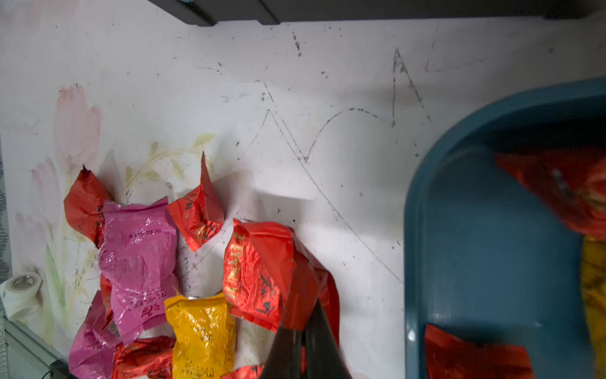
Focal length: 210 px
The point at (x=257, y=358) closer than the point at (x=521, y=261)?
No.
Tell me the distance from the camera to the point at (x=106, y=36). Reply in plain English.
The point at (x=106, y=36) has a depth from the camera of 0.26 m.
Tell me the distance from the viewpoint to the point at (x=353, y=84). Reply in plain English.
The distance from the camera to the point at (x=353, y=84) is 0.16 m.
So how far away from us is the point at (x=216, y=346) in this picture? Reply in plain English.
Relative to the camera, the point at (x=216, y=346) sits at a depth of 0.20 m.
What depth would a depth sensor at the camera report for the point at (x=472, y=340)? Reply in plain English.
The distance between the camera and the point at (x=472, y=340) comes out to 0.15 m.
